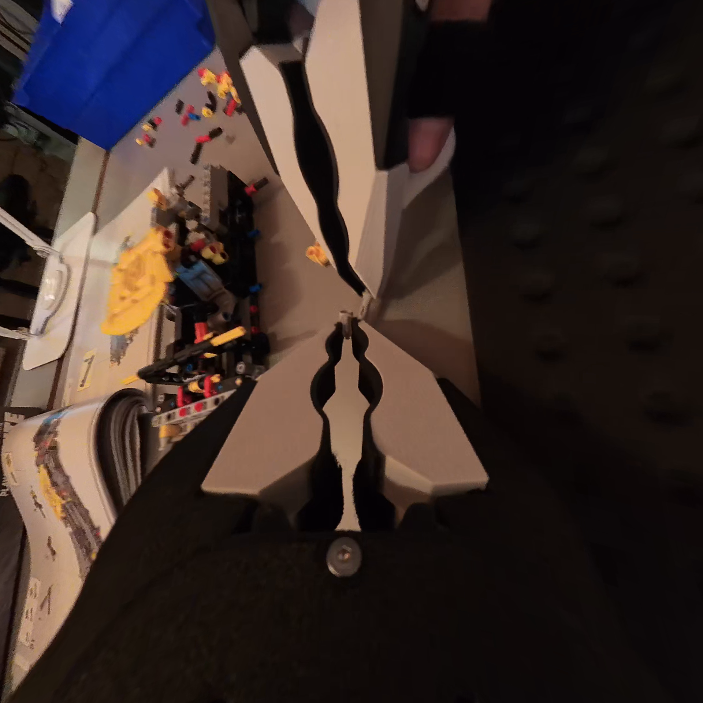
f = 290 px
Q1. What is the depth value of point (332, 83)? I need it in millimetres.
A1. Maybe 89 millimetres.

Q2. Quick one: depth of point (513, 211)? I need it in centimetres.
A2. I'd estimate 11.8 centimetres.

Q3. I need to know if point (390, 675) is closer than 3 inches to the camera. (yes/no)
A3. Yes

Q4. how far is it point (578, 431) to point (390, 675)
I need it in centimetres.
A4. Around 8.9 centimetres.

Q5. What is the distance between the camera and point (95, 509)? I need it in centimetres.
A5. Depth: 23.0 centimetres.

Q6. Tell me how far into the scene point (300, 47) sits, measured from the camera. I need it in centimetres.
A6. 10.7 centimetres.

